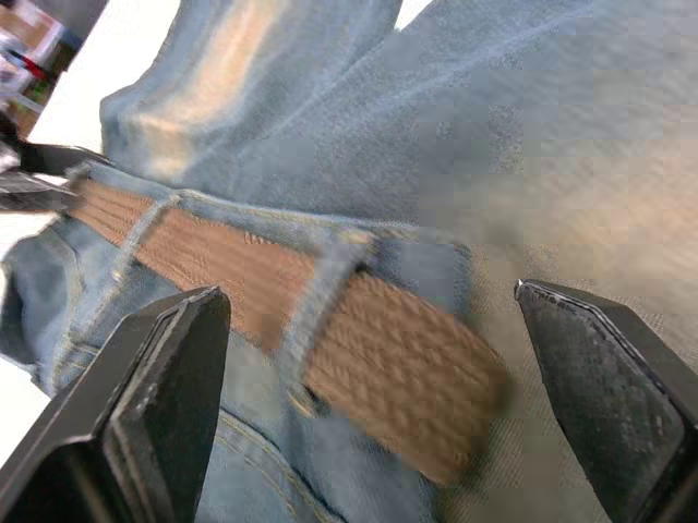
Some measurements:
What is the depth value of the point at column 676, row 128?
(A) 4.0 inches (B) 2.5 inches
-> A
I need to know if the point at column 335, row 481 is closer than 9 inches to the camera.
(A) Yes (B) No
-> A
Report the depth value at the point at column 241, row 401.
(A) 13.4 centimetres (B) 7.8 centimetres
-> A
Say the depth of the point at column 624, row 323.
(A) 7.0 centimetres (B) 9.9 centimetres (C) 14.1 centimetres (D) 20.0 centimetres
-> A
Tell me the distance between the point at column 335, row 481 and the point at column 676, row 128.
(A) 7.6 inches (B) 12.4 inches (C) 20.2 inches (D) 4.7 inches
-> D
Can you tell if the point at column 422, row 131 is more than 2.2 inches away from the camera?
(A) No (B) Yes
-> B
